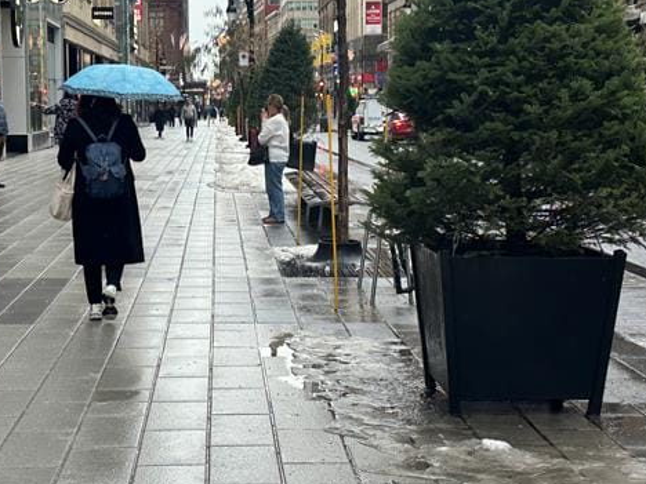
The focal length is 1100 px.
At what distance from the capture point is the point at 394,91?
20.1 feet

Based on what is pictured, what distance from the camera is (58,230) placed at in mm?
14616

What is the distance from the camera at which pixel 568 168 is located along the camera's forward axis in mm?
5742

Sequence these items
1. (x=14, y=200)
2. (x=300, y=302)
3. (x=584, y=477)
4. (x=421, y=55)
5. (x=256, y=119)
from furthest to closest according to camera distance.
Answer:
(x=256, y=119)
(x=14, y=200)
(x=300, y=302)
(x=421, y=55)
(x=584, y=477)

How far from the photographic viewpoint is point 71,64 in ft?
165

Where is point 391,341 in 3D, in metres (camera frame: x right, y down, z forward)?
(0.48, 0.71, 7.94)

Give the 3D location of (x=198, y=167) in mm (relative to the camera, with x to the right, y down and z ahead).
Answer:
(-3347, -1996, 29378)

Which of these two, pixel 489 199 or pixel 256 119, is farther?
pixel 256 119

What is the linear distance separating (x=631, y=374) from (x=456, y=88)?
2.41 meters

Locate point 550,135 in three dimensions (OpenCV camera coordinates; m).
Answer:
(1.15, -0.54, 5.66)

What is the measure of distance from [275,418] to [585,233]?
1934mm

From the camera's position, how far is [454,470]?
518 centimetres

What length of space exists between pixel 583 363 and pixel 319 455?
1537mm

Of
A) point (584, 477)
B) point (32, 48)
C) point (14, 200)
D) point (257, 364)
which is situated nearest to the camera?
point (584, 477)

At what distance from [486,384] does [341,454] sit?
37.0 inches

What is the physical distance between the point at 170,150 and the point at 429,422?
114ft

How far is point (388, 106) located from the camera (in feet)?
20.5

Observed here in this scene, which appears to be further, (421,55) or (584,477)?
(421,55)

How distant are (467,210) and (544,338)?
77cm

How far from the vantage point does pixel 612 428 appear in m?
5.91

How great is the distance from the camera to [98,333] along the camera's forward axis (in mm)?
8196

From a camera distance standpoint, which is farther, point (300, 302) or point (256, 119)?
point (256, 119)

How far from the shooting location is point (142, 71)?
9.09 metres
